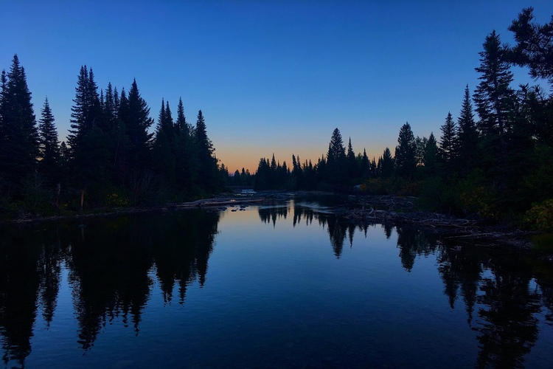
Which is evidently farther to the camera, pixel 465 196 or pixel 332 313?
pixel 465 196

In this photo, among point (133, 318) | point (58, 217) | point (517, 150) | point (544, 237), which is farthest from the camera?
point (58, 217)

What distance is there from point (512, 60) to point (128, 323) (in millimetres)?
24209

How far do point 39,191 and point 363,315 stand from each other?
49.8m

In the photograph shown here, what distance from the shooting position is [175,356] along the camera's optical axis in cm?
1020

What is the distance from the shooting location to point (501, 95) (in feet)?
120

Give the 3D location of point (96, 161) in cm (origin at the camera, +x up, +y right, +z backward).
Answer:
(373, -2974, -5462)

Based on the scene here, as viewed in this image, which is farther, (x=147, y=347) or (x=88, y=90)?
(x=88, y=90)

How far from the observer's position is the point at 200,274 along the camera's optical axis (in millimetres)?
19641

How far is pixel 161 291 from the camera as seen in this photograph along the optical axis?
54.2 feet

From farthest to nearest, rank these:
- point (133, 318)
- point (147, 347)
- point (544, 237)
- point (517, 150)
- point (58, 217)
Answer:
point (58, 217) → point (517, 150) → point (544, 237) → point (133, 318) → point (147, 347)

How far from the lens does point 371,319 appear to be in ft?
42.2

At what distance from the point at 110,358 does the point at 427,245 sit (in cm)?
2552

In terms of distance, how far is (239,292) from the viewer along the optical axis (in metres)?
16.3

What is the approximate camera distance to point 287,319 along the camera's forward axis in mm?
12977

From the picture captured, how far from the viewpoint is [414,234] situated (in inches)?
1348

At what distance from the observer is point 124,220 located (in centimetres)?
4644

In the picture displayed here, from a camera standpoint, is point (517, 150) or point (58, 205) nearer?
point (517, 150)

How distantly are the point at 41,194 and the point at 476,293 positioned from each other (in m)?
53.2

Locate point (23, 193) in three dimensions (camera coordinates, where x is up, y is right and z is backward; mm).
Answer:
(-1286, -35331, -46000)

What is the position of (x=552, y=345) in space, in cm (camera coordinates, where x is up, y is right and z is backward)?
(-515, 883, -1054)

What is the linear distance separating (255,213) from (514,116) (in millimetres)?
40029

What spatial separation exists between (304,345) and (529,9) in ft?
72.0
